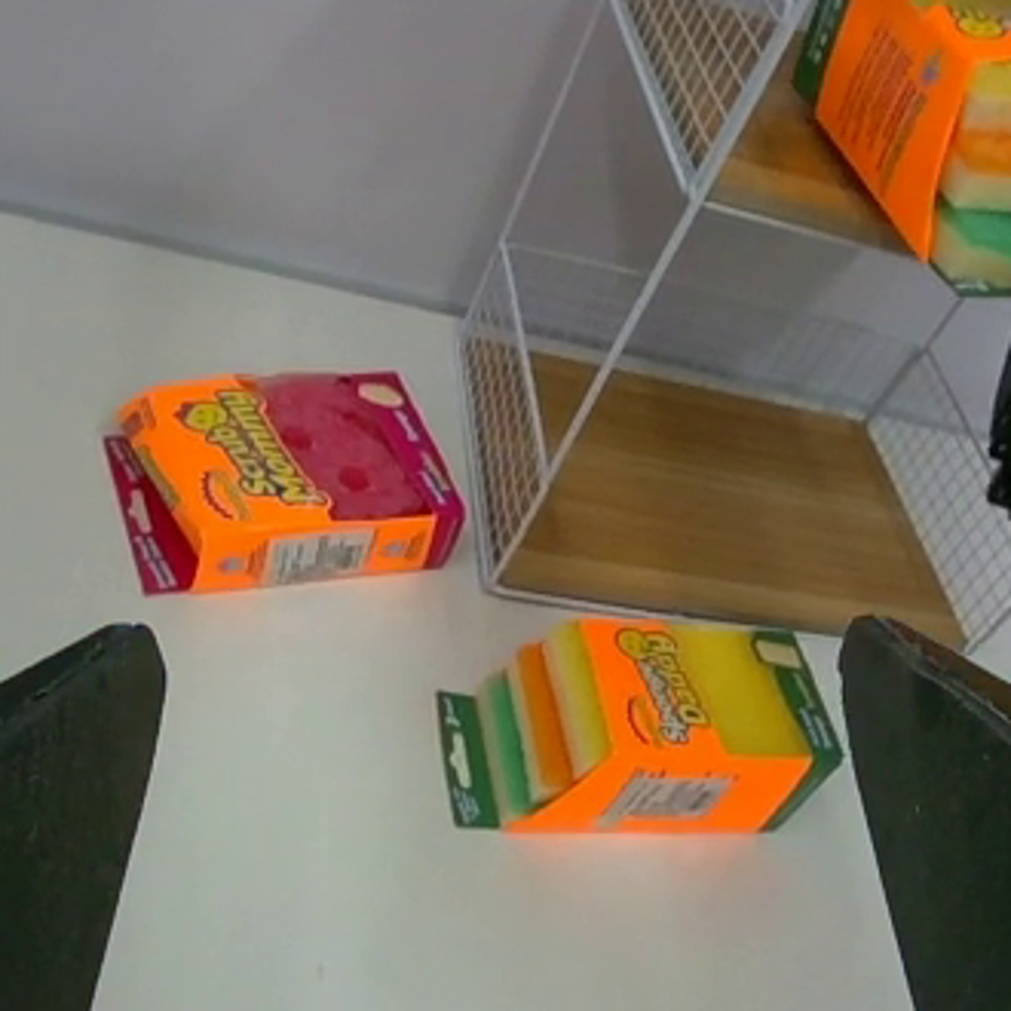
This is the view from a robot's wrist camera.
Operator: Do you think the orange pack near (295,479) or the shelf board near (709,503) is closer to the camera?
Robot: orange pack
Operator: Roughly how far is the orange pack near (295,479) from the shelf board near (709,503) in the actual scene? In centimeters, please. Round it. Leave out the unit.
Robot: 26
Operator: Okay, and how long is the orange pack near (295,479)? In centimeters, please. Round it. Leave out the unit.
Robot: 16
